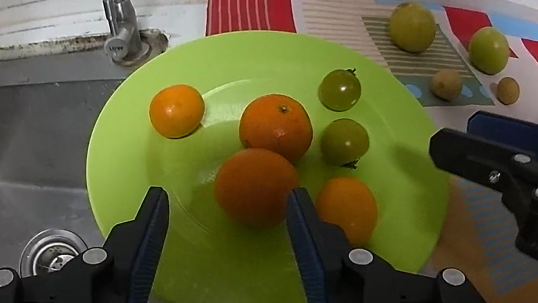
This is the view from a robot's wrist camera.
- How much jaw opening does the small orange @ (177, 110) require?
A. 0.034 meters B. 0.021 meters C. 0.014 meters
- A.
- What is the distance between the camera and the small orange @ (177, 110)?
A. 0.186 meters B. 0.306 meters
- A.
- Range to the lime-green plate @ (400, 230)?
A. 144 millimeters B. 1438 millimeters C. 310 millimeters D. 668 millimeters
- A.
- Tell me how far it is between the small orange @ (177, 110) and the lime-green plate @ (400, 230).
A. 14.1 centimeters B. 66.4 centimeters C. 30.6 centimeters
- A.
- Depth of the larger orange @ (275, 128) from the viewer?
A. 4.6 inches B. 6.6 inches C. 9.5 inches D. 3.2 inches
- B.
